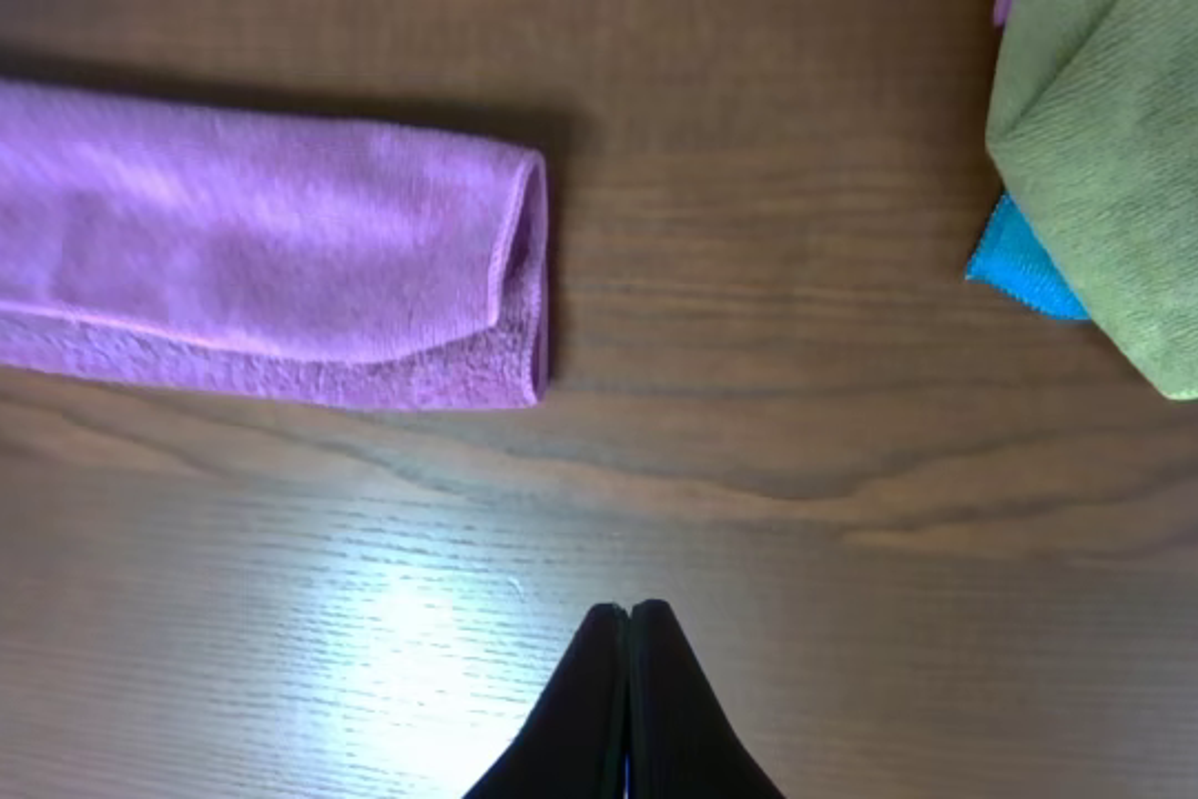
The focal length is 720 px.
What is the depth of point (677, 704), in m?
0.066
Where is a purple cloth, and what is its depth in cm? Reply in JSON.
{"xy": [174, 245], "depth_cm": 25.8}
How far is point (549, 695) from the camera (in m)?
0.069
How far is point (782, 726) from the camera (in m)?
0.267
